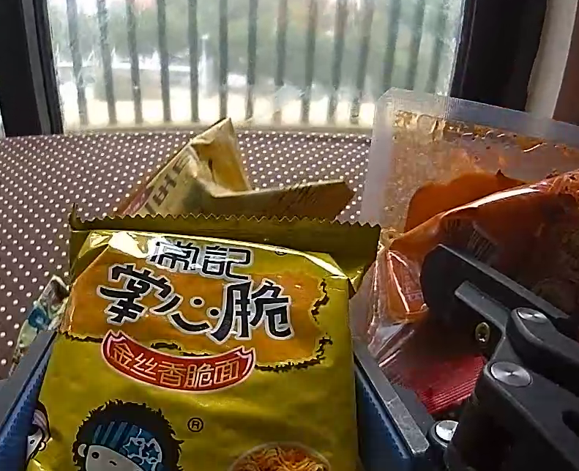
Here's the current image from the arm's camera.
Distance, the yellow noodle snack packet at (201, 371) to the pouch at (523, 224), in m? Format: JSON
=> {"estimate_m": 0.092}
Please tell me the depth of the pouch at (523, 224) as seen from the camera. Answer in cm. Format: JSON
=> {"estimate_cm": 11.3}
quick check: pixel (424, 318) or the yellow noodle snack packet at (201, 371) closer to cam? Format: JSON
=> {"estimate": "yellow noodle snack packet at (201, 371)"}
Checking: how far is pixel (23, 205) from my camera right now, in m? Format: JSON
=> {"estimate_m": 0.371}
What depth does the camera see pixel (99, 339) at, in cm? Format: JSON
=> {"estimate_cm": 8.6}
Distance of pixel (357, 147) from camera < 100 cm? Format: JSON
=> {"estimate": true}
